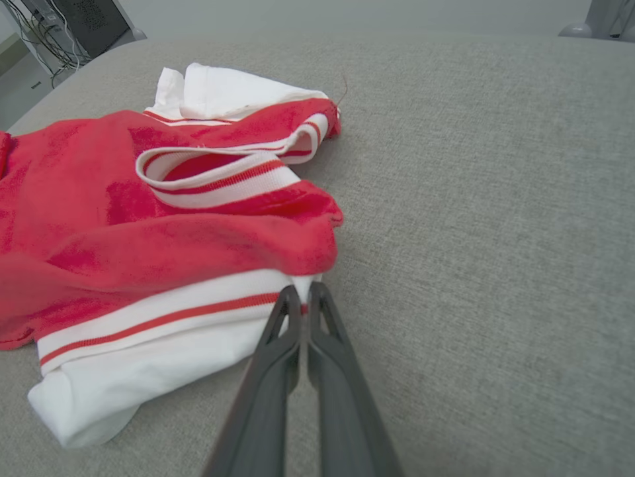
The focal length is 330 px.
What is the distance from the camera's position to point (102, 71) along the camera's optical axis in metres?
0.382

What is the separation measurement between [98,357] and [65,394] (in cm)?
1.7

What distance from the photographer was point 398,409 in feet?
0.374

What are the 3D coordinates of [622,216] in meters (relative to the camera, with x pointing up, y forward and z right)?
(0.009, 0.138, 0.126)

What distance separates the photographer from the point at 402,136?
191 millimetres

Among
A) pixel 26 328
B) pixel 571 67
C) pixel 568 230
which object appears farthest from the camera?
pixel 571 67

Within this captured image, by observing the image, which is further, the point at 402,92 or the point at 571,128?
the point at 402,92

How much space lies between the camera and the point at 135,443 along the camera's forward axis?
0.425 feet

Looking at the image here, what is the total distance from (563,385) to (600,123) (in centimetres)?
14.2

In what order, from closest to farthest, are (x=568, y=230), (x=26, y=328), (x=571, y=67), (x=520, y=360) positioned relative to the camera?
(x=520, y=360) → (x=568, y=230) → (x=26, y=328) → (x=571, y=67)

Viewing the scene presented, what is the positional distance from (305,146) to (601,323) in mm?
142

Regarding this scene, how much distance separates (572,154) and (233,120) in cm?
18.8

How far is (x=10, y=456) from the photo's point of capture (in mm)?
141

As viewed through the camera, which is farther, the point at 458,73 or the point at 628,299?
the point at 458,73

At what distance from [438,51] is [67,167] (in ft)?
0.901

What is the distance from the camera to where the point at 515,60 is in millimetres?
223

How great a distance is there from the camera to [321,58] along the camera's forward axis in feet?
0.895

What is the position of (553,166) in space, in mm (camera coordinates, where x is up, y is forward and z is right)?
(34, 159, 112)

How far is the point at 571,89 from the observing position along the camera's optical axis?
0.637 feet

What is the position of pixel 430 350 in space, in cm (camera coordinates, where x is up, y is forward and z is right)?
(-4.1, 12.2, 4.1)

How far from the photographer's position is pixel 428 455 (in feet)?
0.346

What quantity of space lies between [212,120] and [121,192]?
7.5 cm

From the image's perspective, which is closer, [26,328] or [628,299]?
[628,299]
